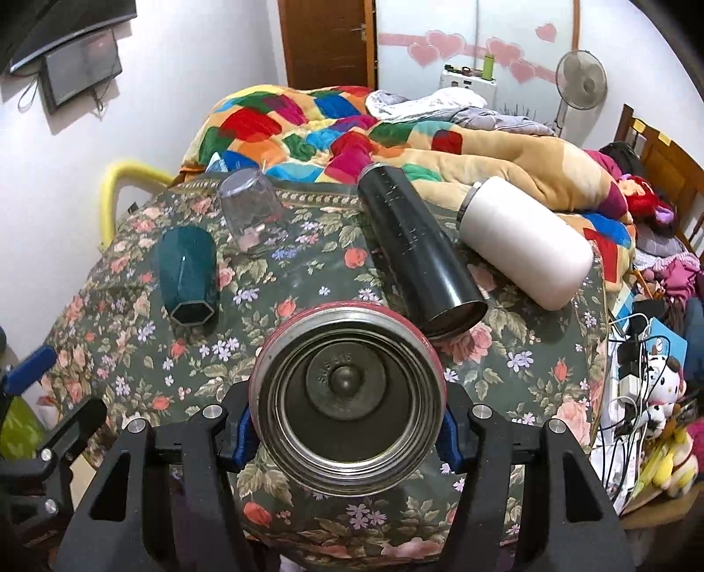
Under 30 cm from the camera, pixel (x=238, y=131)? No
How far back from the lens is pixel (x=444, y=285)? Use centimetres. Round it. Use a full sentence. The z-distance from the camera to pixel (x=444, y=285) is 19 cm.
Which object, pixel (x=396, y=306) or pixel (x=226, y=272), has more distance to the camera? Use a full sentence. Comparing pixel (x=226, y=272) and pixel (x=396, y=306), the more distant object is pixel (x=226, y=272).
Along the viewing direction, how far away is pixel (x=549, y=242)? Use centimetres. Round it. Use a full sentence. Pixel (x=549, y=242) lies at roughly 18 cm from the camera.
